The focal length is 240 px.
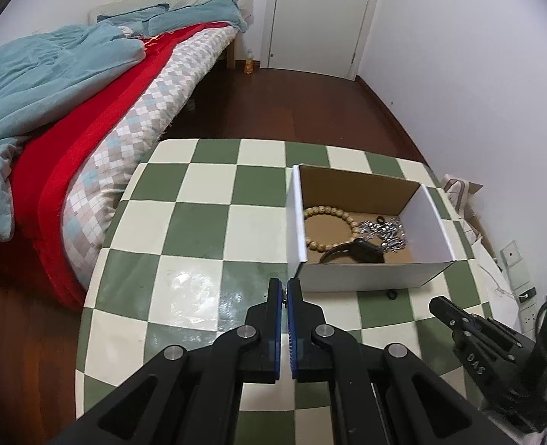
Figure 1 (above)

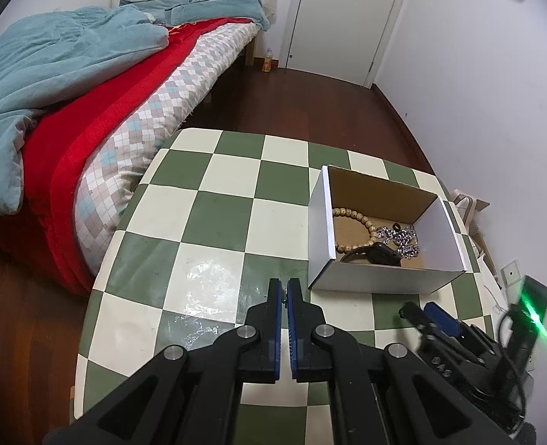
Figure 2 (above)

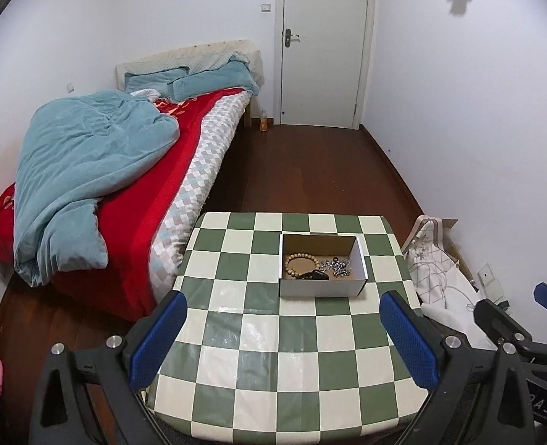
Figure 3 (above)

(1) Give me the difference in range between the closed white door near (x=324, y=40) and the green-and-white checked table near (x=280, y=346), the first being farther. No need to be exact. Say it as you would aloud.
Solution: Fifty-one inches.
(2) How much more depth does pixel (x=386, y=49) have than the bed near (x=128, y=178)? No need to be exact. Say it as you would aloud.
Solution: Thirty inches.
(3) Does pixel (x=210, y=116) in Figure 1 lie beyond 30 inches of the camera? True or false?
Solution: True.
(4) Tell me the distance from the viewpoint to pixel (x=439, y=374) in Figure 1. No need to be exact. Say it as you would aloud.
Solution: Seven inches.
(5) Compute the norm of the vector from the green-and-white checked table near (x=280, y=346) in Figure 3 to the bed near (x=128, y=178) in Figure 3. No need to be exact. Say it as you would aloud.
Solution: Twenty-seven inches.
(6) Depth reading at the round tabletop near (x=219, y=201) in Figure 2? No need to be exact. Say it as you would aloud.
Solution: Twelve inches.
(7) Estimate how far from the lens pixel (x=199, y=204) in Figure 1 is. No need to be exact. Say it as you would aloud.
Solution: Twelve inches.
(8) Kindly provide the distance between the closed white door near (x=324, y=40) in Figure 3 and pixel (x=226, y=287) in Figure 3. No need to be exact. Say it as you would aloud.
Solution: Ninety inches.
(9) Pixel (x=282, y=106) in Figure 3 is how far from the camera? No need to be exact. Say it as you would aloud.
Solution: Eighty-eight inches.
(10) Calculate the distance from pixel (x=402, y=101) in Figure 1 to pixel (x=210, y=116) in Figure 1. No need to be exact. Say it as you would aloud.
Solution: Fifty inches.
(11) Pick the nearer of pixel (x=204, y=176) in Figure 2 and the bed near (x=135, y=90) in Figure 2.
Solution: Pixel (x=204, y=176) in Figure 2.
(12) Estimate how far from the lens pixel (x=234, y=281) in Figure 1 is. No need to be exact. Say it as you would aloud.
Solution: Ten inches.
